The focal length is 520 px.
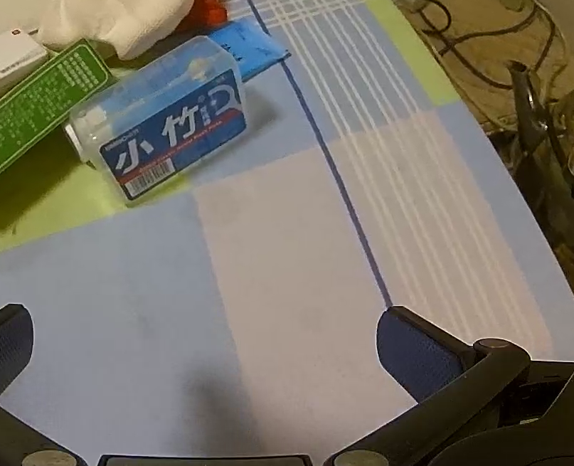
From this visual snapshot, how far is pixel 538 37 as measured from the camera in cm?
72.6

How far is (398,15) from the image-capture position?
0.330 metres

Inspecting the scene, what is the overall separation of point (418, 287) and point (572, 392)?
0.182 meters

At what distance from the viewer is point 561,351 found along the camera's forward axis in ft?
0.774

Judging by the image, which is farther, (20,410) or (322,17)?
(322,17)

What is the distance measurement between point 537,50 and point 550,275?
60.1 cm

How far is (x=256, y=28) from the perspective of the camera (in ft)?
1.067

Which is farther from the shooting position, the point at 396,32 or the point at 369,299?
the point at 396,32

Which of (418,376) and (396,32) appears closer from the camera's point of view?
(418,376)

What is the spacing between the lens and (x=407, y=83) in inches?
12.01

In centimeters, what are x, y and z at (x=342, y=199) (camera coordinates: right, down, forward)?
(2.9, -1.7, 27.5)

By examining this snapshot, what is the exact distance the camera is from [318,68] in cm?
31.2

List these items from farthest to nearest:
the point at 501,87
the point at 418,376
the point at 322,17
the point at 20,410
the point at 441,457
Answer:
the point at 501,87, the point at 322,17, the point at 20,410, the point at 418,376, the point at 441,457

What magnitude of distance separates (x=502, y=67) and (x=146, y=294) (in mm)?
646

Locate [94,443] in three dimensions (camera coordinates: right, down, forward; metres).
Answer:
(-0.085, 0.100, 0.224)

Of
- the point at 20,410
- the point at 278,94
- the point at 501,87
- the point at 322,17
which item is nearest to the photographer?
the point at 20,410

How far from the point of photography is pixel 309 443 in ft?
0.737

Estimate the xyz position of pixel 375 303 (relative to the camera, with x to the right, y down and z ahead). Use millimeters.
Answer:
(42, 34, 251)

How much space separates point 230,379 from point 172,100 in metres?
0.132

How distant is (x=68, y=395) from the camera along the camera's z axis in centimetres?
23.3

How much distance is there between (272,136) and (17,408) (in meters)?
0.198

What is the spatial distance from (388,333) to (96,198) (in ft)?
0.665

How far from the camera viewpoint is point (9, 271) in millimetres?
261
